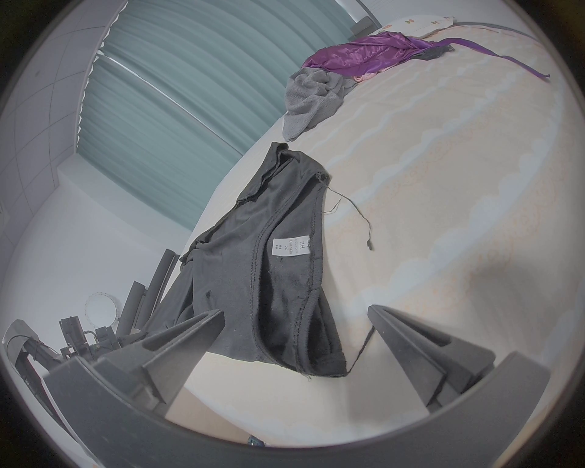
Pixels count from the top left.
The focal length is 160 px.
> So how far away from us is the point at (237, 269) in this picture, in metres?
approx. 0.188 m
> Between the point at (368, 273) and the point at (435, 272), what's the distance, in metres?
approx. 0.038 m
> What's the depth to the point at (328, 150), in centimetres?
approx. 20.3 cm
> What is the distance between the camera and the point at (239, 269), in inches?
approx. 7.2 in
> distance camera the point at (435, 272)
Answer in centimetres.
approx. 6.2 cm
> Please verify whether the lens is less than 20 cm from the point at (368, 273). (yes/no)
yes
